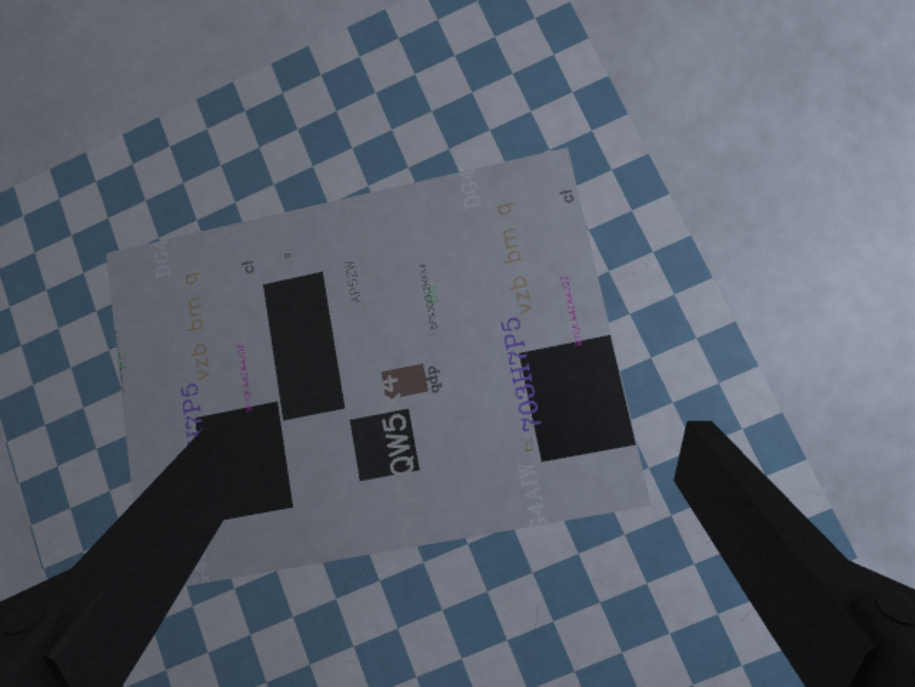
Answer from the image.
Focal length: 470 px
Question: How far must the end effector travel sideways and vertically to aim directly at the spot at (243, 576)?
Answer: 12.4 centimeters to the left, 16.2 centimeters down

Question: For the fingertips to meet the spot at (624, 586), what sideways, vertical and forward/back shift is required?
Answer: 9.0 centimeters to the right, 15.0 centimeters down, 8.4 centimeters forward

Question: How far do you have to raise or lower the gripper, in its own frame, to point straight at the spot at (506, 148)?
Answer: 6.4 centimeters up

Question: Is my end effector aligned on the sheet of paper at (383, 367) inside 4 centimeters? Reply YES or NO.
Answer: NO

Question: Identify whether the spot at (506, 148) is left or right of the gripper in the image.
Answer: right

